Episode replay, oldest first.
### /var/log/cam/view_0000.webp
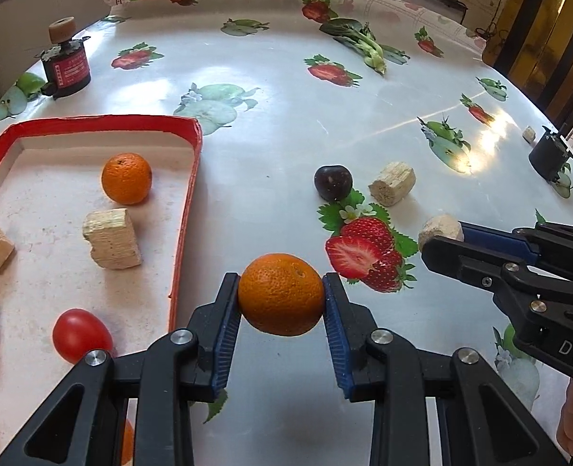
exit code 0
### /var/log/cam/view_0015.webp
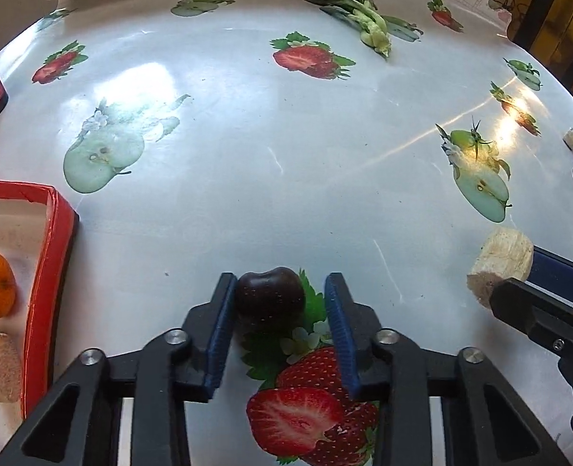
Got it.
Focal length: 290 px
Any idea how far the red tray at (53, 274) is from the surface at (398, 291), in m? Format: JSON {"value_m": 0.166}
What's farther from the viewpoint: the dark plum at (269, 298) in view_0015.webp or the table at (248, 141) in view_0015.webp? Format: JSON {"value": "table"}
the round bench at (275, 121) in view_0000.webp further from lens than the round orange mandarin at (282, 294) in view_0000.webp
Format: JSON {"value": true}
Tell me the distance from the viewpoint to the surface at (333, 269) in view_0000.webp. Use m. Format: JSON {"value_m": 0.190}
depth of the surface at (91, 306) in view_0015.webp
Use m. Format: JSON {"value_m": 0.116}
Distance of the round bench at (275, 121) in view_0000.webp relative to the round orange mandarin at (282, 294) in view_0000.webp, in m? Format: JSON {"value_m": 0.203}
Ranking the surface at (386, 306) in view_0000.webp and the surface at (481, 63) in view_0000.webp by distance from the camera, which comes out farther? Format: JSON {"value": "surface at (481, 63) in view_0000.webp"}
